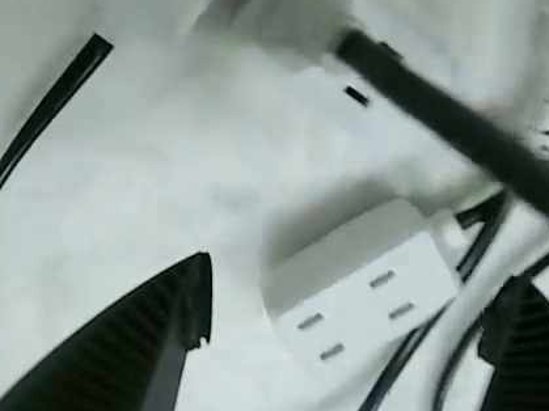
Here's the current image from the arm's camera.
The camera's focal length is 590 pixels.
| camera-to-white outlet socket at 359,288 distance | 16.3 cm. |
| camera-to-white plug at 281,7 distance | 14.7 cm. |
| camera-to-point 144,224 distance | 16.6 cm. |
| camera-to-point 439,39 distance | 15.6 cm. |
| camera-to-point 100,261 distance | 16.8 cm. |
| camera-to-point 51,105 distance | 14.4 cm. |
